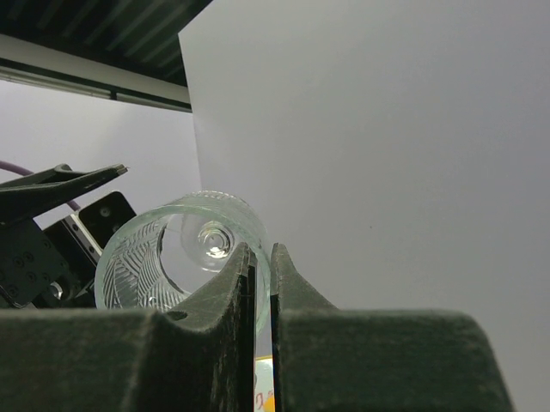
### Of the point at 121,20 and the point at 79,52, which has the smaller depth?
point at 121,20

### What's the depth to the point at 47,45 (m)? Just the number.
2.459

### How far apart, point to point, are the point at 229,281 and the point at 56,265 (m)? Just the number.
0.165

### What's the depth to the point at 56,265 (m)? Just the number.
0.207

